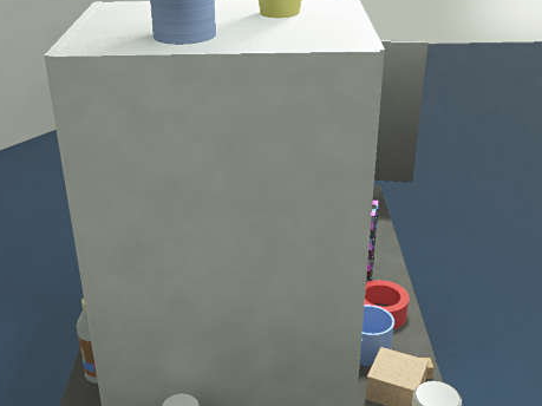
Q: what's the real distance the point at (x=235, y=382) to the mug at pixel (x=182, y=4)
In inches, please. Number only.
A: 23.0
Q: In this image, is the mug at pixel (x=182, y=4) over 55 inches away from the camera? True or false?
A: false
Q: distance camera the point at (x=343, y=325)
In inches, please. Number only.
A: 41.0
Q: What depth does the camera see the point at (x=402, y=281) at, in inches? Number only.
A: 62.4
Q: Out of the point at (x=235, y=382) and the point at (x=149, y=116), which is closer in?
A: point at (x=149, y=116)
Q: From the camera, how far is the point at (x=366, y=397), in inches? Number only.
A: 49.5
Q: What distance separates the point at (x=422, y=397) from the point at (x=149, y=116), in inches? Number only.
A: 24.5
Q: I want to know how far the point at (x=444, y=398) is from the camera. In inches, please. Number only.
A: 43.9
